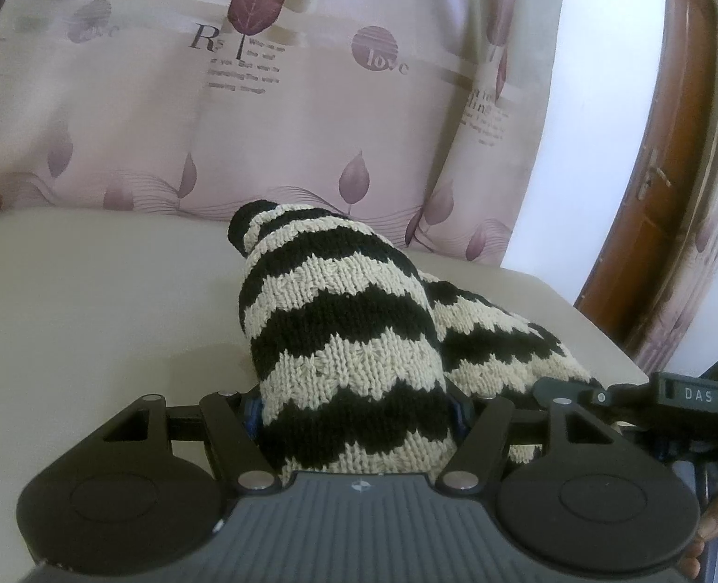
### Out of the spot at pixel (137, 290) and the spot at pixel (631, 219), which one is the farther away?
spot at pixel (631, 219)

### Ranking the spot at pixel (555, 515) and the spot at pixel (467, 45) by distance from the camera, which comes out farther?
spot at pixel (467, 45)

### In this image, which is closer: the spot at pixel (285, 436) or the spot at pixel (635, 234)?
spot at pixel (285, 436)

### Looking at this photo, what's the depth of the spot at pixel (308, 336), in cm?
10.8

### Q: distance between the spot at pixel (285, 436) and the spot at pixel (635, 234), in cm?
126.5

